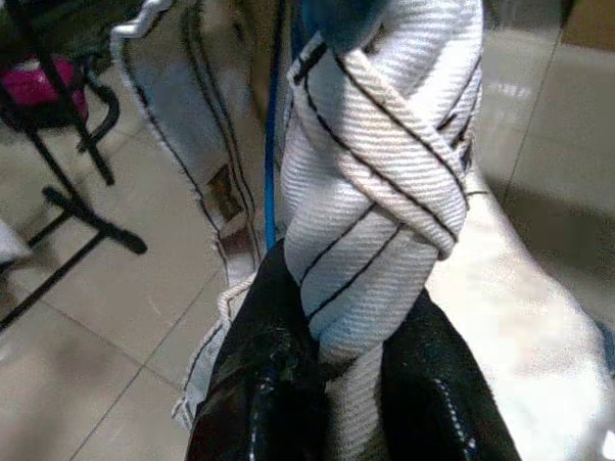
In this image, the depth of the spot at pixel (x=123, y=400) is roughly 80.7 cm.
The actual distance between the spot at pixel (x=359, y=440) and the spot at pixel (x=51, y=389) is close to 97.4 cm.
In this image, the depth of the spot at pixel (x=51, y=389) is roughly 82.4 cm.
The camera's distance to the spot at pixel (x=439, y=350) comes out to 5.8 cm.
